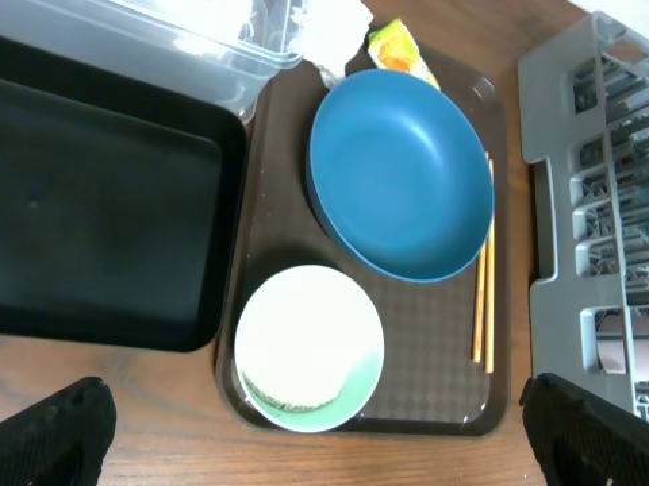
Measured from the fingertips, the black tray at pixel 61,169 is 29.8cm away.
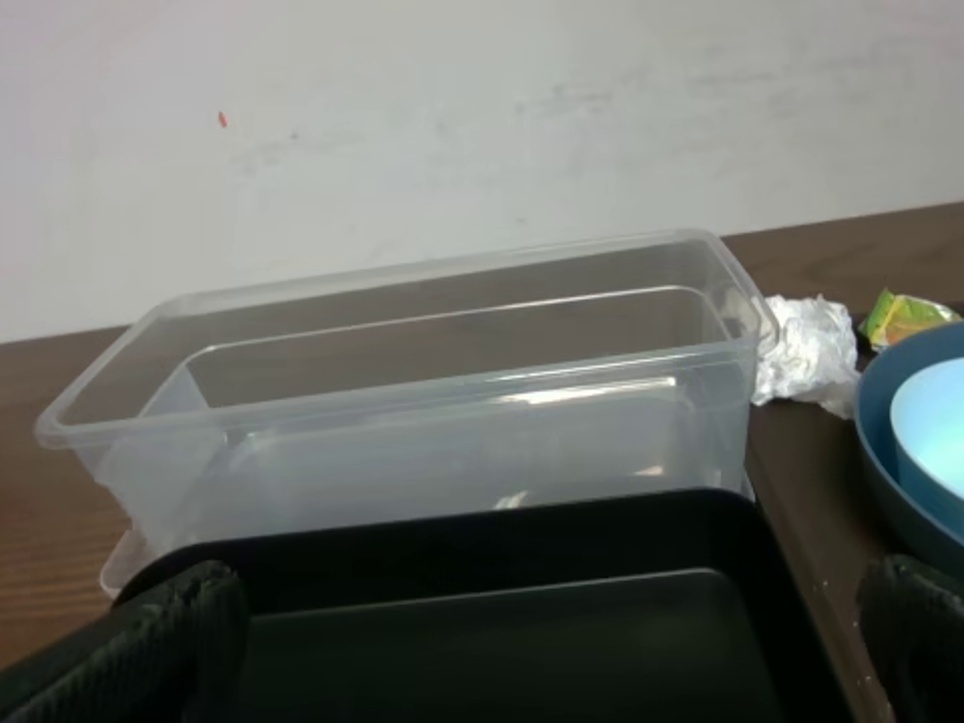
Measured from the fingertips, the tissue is 32.5cm away.
